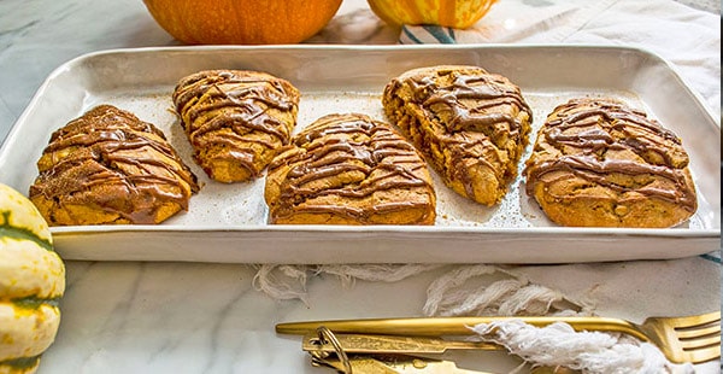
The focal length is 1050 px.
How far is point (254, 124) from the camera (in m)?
0.570
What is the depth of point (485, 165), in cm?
54.2
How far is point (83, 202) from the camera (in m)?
0.520
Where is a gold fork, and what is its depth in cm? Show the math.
Position in the image: (652, 329)
Endpoints: (276, 326), (717, 337)
Size in pixels = √((717 - 276)² + (337 - 326)²) = 441 px
True size ≈ 19.6 cm
Depth = focal length × true size / size in pixels = 1050 × 19.6 / 441 = 46.7 cm
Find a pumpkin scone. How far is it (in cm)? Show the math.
Position in the image: (609, 168)
Endpoints: (534, 147), (694, 191)
Size in pixels = √((694 - 534)² + (191 - 147)²) = 166 px
True size ≈ 8.4 cm
Depth = focal length × true size / size in pixels = 1050 × 8.4 / 166 = 53.1 cm
